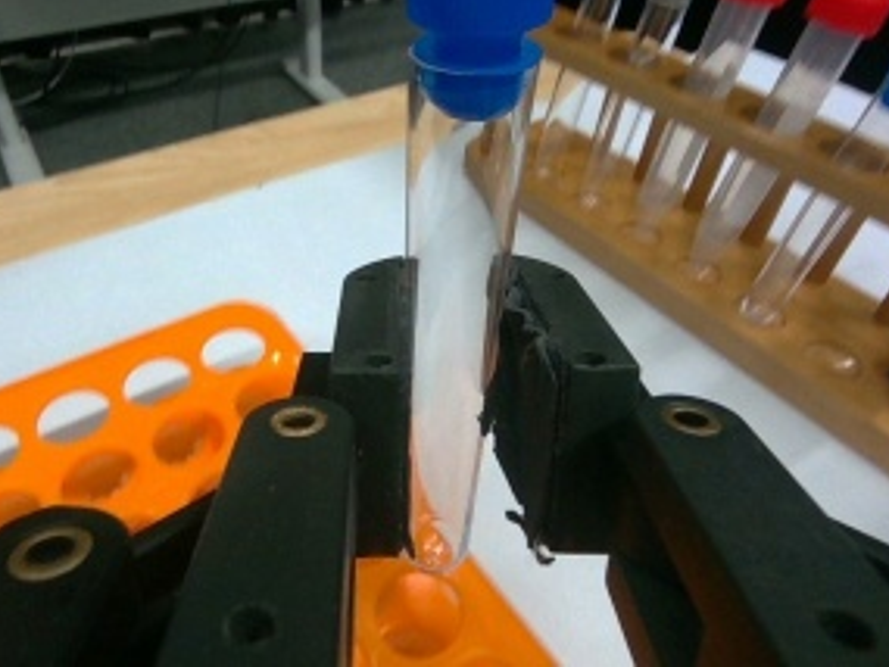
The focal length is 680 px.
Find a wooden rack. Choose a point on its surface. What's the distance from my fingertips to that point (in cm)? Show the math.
Where the fingertips would meet: at (447, 339), depth ≈ 11.4 cm
Wooden rack: at (843, 359), depth ≈ 24.8 cm
Forward = object depth - fingertip depth = 24.8 - 11.4 = 13.4 cm
Right of the fingertips ≈ 15.8 cm
Down from the fingertips ≈ 1.6 cm
Distance = √(forward² + right² + down²) = √(13.4² + 15.8² + 1.6²) = 20.8 cm
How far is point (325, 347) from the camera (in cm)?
26.2
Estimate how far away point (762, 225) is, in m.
0.292
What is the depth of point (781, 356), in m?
0.248
